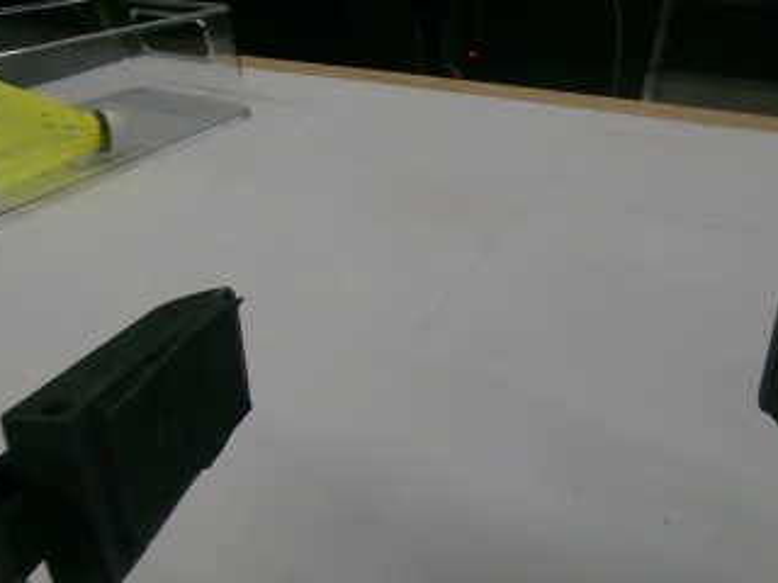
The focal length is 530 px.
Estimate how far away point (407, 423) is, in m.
0.18
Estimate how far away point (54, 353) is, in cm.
20.4
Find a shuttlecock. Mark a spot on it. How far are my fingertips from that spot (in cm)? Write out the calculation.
Where the fingertips would meet: pixel (500, 322), depth ≈ 11.2 cm
Shuttlecock: pixel (18, 132), depth ≈ 27.8 cm
Forward = object depth - fingertip depth = 27.8 - 11.2 = 16.6 cm
Right of the fingertips ≈ -24.2 cm
Down from the fingertips ≈ -9.1 cm
Straight-line distance = √(forward² + right² + down²) = √(16.6² + (-24.2)² + (-9.1)²) = 30.7 cm
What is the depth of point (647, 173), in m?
0.32
